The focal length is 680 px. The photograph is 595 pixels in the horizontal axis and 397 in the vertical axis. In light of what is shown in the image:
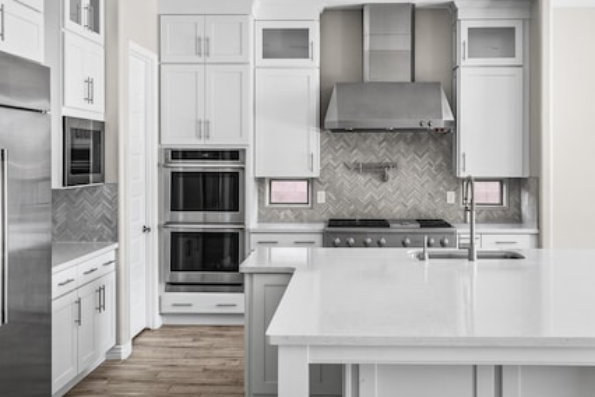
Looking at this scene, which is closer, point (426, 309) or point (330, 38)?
point (426, 309)

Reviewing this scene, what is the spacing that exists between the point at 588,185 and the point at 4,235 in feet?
16.0

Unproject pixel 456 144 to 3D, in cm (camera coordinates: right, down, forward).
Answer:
(137, -46, 583)

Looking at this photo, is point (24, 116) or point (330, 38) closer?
point (24, 116)

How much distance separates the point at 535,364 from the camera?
2.14 m

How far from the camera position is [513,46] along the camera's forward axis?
5679 millimetres

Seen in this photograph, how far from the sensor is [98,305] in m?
4.42

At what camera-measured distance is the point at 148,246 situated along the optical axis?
5.69m

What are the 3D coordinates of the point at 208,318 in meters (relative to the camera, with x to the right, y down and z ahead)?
(-0.74, 1.00, 5.85)

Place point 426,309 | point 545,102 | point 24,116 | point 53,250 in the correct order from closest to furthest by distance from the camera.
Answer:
point 426,309, point 24,116, point 53,250, point 545,102

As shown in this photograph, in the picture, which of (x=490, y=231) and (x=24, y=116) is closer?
(x=24, y=116)

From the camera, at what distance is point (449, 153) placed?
606 cm

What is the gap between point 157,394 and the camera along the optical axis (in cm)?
411

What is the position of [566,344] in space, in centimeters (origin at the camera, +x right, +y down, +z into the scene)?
(83, 45, 209)

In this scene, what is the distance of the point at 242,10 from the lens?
5667 mm

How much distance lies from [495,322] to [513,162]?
3.72 m

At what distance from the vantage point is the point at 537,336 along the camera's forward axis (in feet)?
6.91

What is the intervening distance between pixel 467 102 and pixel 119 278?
10.2 feet

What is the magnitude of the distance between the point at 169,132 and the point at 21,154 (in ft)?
8.79

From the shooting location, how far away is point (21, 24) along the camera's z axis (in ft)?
11.2

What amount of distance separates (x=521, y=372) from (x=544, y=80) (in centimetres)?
356

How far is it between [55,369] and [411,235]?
2.77m

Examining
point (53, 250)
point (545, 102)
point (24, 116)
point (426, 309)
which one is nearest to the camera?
point (426, 309)
